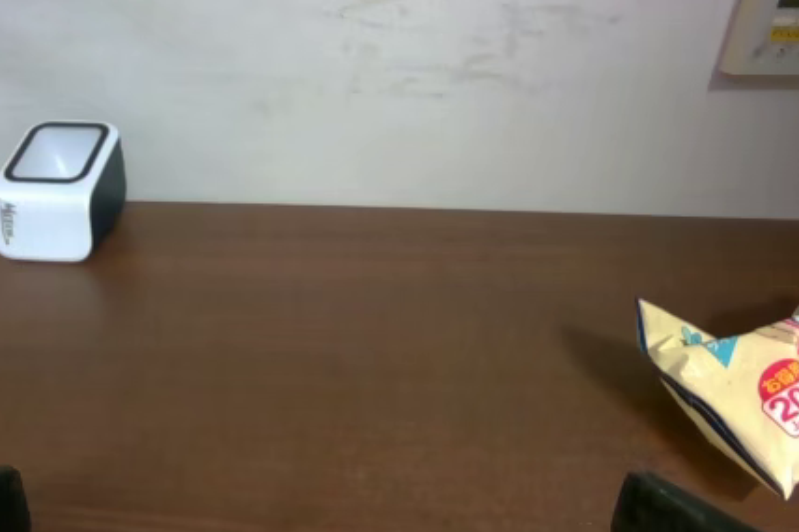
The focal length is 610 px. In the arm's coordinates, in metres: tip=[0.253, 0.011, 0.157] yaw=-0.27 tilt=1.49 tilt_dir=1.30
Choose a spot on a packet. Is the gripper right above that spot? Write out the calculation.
Packet: at (798, 381)
Where the gripper would land: below the picture
Error right in the picture ≈ 0.240 m
Error up in the picture ≈ 0.174 m
Picture right, in the arm's axes = (cos(yaw), sin(yaw)) = (cos(-0.27), sin(-0.27)) = (0.964, -0.267)
Picture up, in the arm's axes = (-sin(yaw), cos(yaw)) = (0.267, 0.964)
Move = error right × picture right + error up × picture up = 0.240 × (0.964, -0.267) + 0.174 × (0.267, 0.964) = (0.278, 0.104) m
Goal = tip + move = (0.253, 0.011) + (0.278, 0.104) = (0.531, 0.115) m
Distance to move = √(0.278² + 0.104²) = 0.297 m
Lined up (within 0.02 m)? 0.297 ≥ 0.02, so no
